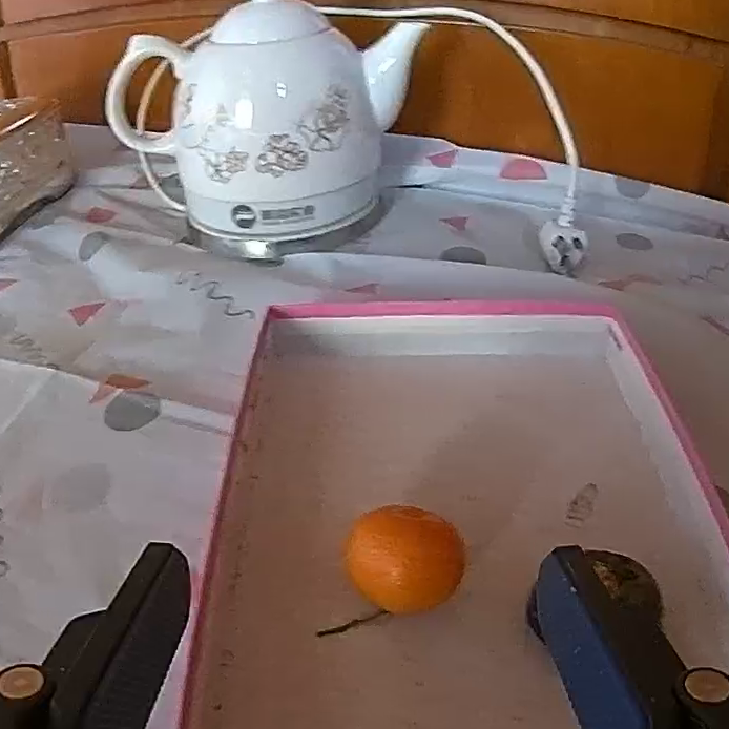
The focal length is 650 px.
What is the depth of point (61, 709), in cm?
6.7
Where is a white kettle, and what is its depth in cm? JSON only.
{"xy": [278, 144], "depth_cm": 38.5}
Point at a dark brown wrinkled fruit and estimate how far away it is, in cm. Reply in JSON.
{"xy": [627, 577], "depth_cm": 19.8}
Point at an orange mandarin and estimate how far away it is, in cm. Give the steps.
Position in the image: (404, 559)
Edges: (372, 511), (398, 616)
Size in pixels = sqrt((398 - 372)**2 + (616 - 511)**2) = 108 px
Physical size ~ 3.6 cm
Distance from the camera = focal length * physical size / size in pixels = 650 * 3.6 / 108 = 21.7 cm
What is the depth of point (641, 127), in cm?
46.4
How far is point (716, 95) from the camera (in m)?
0.426
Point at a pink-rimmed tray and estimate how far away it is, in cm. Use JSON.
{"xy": [252, 407], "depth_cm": 28.2}
